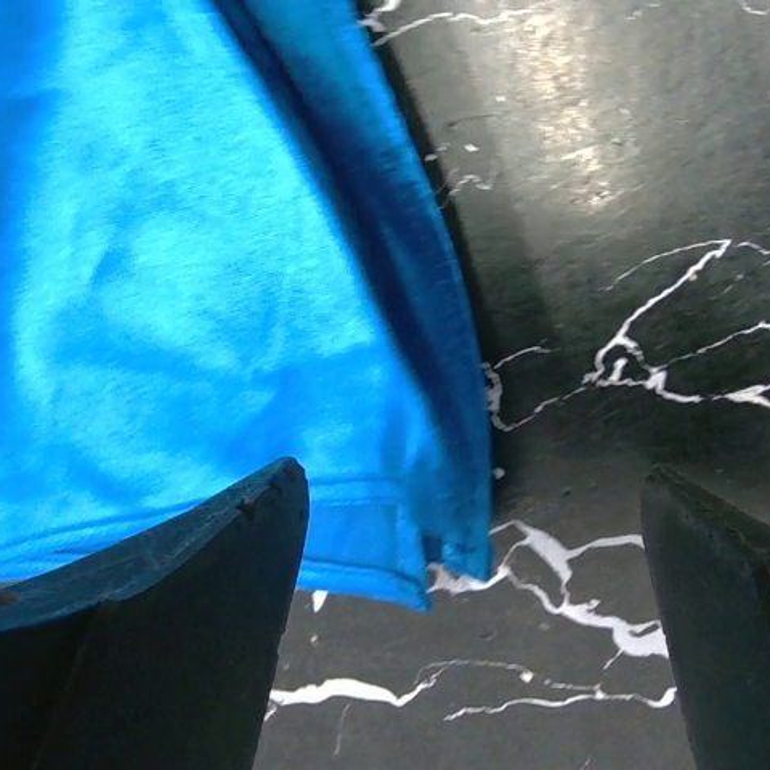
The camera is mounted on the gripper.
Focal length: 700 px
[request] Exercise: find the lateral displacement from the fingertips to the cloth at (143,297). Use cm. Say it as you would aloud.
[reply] Left by nine centimetres.
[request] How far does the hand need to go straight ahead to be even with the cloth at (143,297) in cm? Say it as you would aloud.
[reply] Five centimetres.
